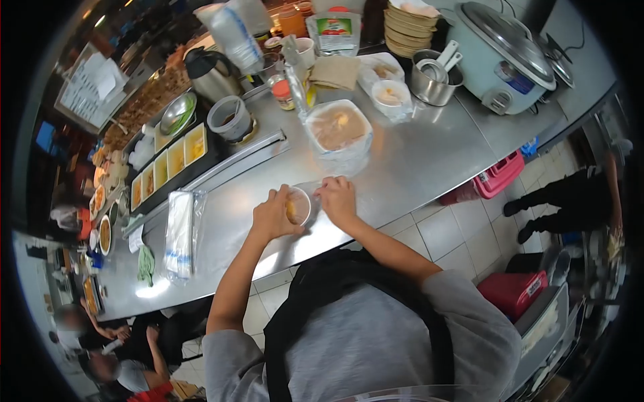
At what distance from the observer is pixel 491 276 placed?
1.229 m

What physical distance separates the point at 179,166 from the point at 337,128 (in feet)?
1.884

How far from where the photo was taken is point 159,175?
21.46 inches

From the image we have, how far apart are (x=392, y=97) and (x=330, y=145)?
0.233m

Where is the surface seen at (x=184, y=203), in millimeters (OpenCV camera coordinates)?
(-472, 8, 574)

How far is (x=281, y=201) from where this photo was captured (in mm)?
467

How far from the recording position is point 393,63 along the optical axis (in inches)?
21.43

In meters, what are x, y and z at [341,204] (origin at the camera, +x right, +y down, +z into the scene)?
(0.037, 0.007, 0.462)

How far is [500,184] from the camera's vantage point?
0.763 meters

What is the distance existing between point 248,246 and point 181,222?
1.232ft

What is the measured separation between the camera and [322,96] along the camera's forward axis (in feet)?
1.933

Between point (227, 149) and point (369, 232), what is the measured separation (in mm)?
496

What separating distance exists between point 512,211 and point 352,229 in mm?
1884

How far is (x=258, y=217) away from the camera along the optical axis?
0.430 metres

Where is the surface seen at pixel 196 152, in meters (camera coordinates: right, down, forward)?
(-0.442, -0.168, 0.591)

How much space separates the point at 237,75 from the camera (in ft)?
2.066

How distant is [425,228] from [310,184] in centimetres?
105.3

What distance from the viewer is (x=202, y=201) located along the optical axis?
1.889 feet
